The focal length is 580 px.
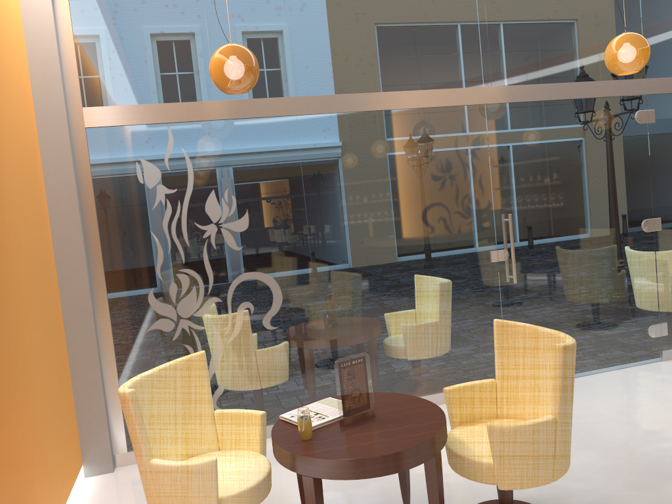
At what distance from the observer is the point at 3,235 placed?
300cm

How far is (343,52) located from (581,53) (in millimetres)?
2182

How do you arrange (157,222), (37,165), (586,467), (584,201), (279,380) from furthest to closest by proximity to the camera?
(584,201)
(279,380)
(157,222)
(37,165)
(586,467)

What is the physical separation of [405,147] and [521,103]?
3.74 feet

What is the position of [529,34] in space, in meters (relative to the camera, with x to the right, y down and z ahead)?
(1.67, -1.87, 5.01)

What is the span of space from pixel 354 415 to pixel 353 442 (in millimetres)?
259

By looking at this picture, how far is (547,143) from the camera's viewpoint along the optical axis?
16.8ft

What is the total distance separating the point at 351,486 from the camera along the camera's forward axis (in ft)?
12.0

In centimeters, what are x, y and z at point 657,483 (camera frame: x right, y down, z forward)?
(184, 132, 333)

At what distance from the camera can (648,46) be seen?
13.3 ft

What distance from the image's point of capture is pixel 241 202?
14.6 ft

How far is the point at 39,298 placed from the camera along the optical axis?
355 centimetres

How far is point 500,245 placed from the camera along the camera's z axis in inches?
198

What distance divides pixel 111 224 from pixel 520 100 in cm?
349

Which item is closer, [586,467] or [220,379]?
[586,467]

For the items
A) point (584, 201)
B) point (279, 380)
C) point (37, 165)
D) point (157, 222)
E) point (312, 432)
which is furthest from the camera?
point (584, 201)

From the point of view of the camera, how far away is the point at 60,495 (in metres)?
3.49

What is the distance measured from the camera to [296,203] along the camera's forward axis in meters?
4.58

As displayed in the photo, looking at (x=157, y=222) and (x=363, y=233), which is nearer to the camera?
(x=157, y=222)

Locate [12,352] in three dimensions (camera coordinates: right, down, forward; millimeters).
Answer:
(-1625, 502, 2920)

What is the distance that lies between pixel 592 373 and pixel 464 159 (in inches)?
91.0

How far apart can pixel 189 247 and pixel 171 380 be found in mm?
1415

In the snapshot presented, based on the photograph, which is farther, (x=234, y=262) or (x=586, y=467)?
(x=234, y=262)
